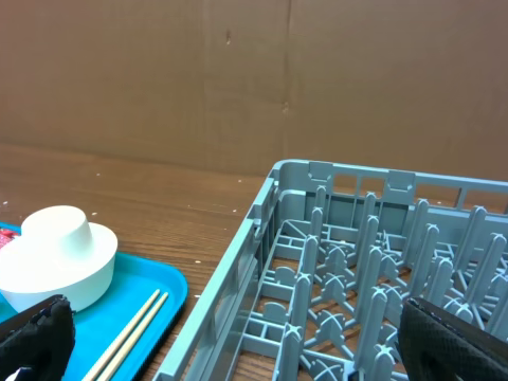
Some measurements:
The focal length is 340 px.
Question: Could a parallel gripper set to 230 millimetres close around the bowl at 58,259?
Answer: yes

Question: Work out how far the bowl at 58,259 is from the camera's viewpoint. Write numbers in words.
Answer: three hundred twenty-two millimetres

